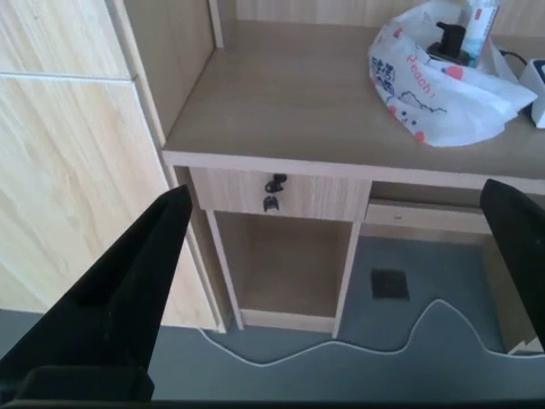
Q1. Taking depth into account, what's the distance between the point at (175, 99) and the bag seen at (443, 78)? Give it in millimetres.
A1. 376

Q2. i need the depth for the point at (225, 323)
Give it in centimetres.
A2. 93.0

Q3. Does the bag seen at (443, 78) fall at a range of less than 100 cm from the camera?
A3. yep

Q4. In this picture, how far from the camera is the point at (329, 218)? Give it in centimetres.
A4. 59.8

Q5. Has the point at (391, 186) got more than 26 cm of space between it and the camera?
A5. yep

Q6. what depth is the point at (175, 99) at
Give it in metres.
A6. 0.553

